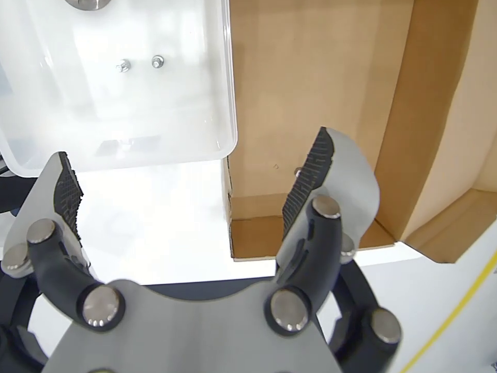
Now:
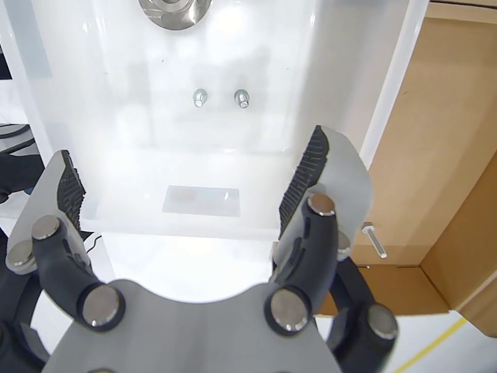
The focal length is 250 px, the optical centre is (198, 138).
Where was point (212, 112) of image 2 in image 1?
[136, 77]
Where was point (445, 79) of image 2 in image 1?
[323, 22]
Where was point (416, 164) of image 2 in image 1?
[324, 103]
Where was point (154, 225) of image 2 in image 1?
[84, 164]
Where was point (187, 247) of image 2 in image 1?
[148, 216]
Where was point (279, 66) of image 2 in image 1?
[182, 30]
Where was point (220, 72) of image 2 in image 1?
[136, 42]
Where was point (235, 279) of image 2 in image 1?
[200, 245]
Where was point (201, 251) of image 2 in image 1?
[161, 219]
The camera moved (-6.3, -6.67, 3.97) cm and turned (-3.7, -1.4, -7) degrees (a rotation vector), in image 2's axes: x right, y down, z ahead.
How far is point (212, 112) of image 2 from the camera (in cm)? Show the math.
Same point in image 1: (136, 77)
Lens distortion: small
With the camera's turn undone = (136, 77) rotated by (3.7, 1.4, 7) degrees = (150, 53)
Parallax in x = 150 - 212 = -62 px
Pixels from centre = 150 - 198 = -48 px
Depth = (focal length * move right - pixels from centre * move ahead) / parallax = (250 * (-6.3) - (-48) * 3.97) / (-62) = (-1575 - (-190.56)) / (-62) = -1384.44 / (-62) = 22.3 cm
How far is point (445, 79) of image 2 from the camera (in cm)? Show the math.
Same point in image 1: (323, 22)
Lens distortion: too large to triangulate
Depth: about 19.6 cm
